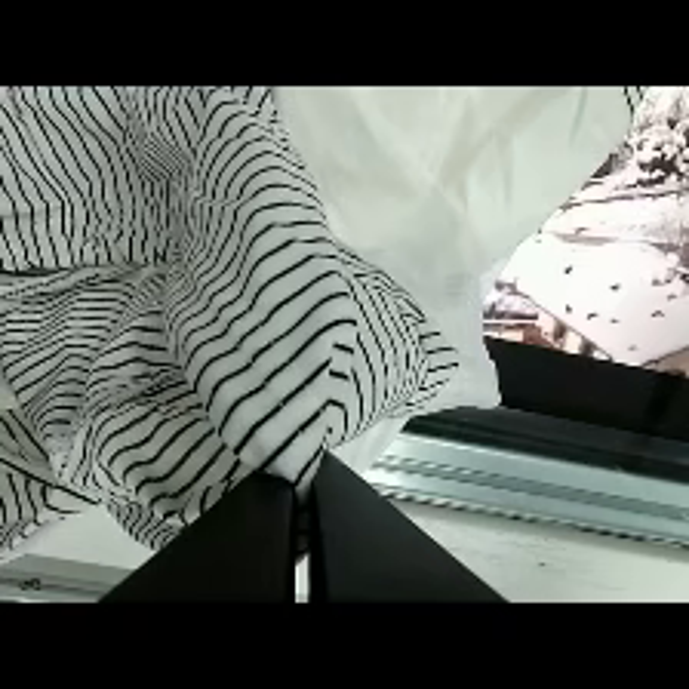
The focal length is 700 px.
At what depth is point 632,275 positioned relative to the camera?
0.328 meters

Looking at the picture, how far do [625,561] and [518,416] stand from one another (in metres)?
0.108

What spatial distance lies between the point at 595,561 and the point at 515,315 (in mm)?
151

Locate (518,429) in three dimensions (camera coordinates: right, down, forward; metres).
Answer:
(0.111, 0.024, 0.359)

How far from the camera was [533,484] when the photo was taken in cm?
37.0

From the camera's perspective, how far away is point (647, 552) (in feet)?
1.255

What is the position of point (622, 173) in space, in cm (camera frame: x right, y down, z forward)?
(14.2, -9.2, 31.1)

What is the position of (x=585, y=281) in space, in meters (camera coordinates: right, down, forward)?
(0.133, -0.047, 0.329)

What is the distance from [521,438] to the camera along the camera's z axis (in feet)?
1.184

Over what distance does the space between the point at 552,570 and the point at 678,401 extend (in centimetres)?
11.1

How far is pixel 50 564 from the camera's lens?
1.235 feet

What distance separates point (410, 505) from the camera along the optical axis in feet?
1.224

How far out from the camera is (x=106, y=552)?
376 millimetres

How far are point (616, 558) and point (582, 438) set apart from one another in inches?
2.98

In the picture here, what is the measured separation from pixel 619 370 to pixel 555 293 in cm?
5.4

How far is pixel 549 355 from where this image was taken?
342 mm

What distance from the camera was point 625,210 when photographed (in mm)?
317
